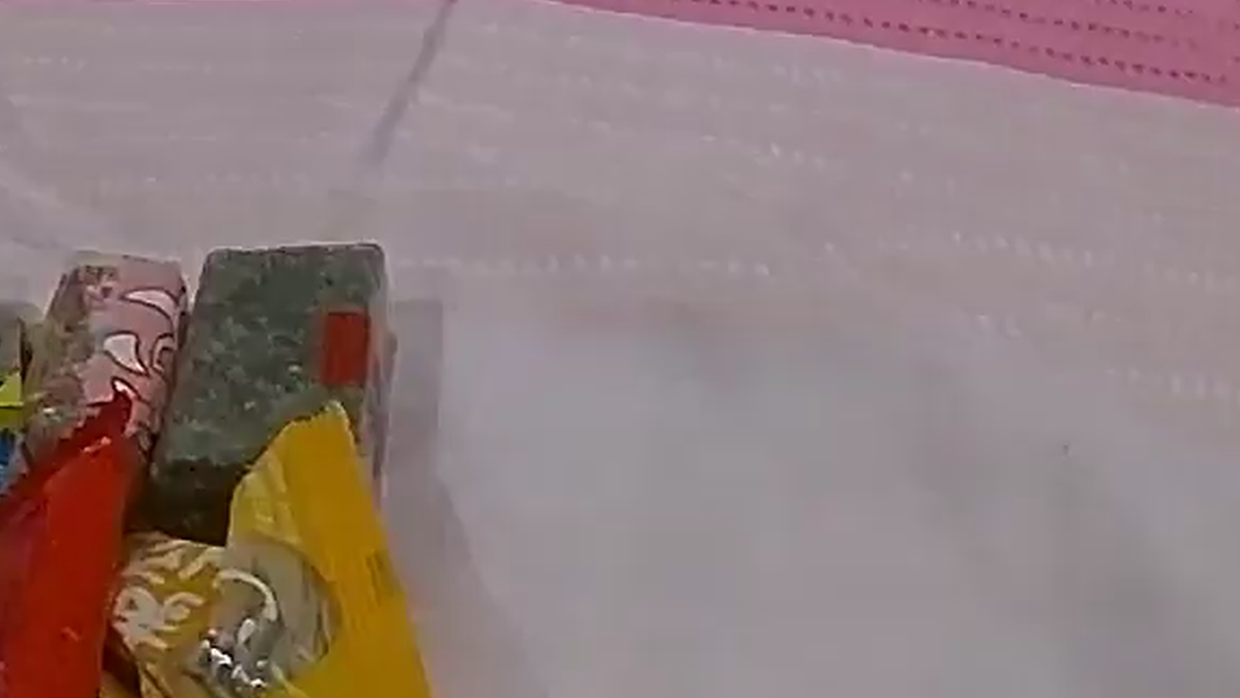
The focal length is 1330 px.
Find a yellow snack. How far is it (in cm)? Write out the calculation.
Pixel: (268, 645)
Opposite edges: (123, 656), (394, 575)
Span in the image = √((394 - 123)² + (656 - 575)²) = 283 px
Physical span ≈ 4.1 cm
Depth = focal length × physical span / span in the image = 1330 × 4.1 / 283 = 19.3 cm
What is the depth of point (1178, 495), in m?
0.24
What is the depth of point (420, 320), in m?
0.27
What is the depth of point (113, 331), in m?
0.23
